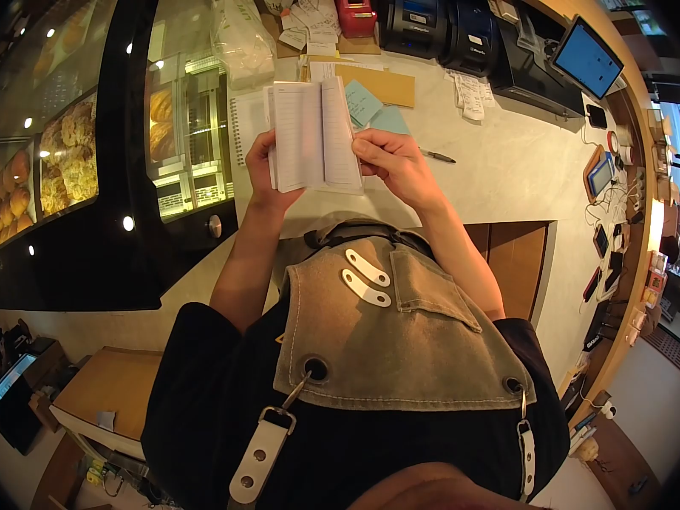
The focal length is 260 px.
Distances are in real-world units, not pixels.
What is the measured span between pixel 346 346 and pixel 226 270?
9.69 inches

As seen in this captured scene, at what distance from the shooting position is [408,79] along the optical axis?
0.435 meters

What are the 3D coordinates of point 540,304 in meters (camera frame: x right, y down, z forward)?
(0.676, 0.165, 0.678)

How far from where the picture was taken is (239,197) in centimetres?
47.0

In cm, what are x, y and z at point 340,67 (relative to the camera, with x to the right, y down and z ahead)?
(0.3, -35.5, 40.2)

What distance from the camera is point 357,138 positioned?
294mm

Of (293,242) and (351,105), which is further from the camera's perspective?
(293,242)

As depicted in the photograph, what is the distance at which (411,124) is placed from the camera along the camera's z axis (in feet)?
1.544

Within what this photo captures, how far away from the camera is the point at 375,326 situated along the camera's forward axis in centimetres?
23.9

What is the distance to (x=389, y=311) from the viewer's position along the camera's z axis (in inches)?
10.21

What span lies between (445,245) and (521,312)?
729 millimetres

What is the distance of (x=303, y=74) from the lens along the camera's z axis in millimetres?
396

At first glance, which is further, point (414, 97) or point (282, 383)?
point (414, 97)

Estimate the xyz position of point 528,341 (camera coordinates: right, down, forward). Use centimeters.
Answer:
(26.7, 12.1, 28.4)

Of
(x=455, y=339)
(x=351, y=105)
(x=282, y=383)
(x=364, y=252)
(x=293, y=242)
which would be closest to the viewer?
(x=282, y=383)

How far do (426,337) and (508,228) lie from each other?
0.974m

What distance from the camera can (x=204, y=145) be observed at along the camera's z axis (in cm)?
54.3

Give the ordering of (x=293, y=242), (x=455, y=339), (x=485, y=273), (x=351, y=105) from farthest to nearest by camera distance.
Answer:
(x=293, y=242)
(x=351, y=105)
(x=485, y=273)
(x=455, y=339)

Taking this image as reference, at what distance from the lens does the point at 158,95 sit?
42.9 centimetres

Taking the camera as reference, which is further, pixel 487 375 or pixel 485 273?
pixel 485 273

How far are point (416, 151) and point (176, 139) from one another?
39.4 cm

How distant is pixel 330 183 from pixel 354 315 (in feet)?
0.656

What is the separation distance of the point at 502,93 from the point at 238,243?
2.164 feet
